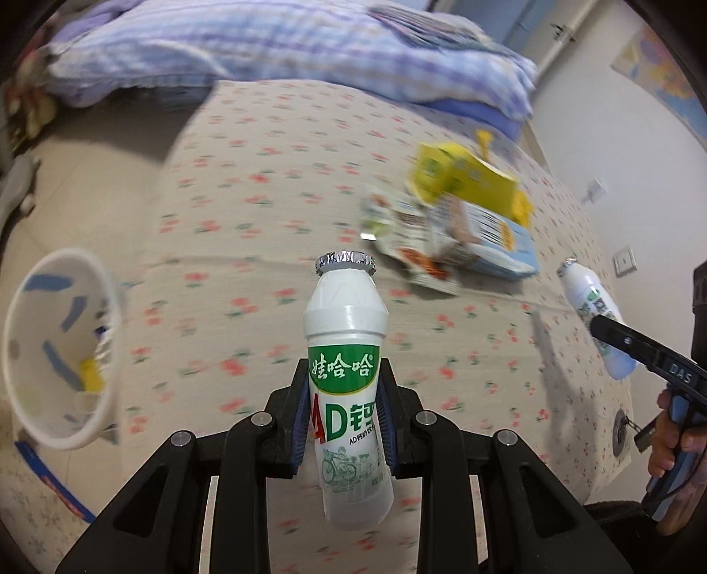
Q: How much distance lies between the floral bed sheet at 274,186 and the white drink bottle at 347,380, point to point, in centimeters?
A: about 18.9 centimeters
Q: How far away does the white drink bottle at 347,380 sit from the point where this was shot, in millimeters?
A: about 85 millimeters
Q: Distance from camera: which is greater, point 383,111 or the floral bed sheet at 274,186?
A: point 383,111
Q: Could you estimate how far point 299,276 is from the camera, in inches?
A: about 7.5 inches
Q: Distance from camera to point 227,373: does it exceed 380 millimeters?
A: nope
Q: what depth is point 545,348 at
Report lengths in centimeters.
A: about 22.9 centimeters
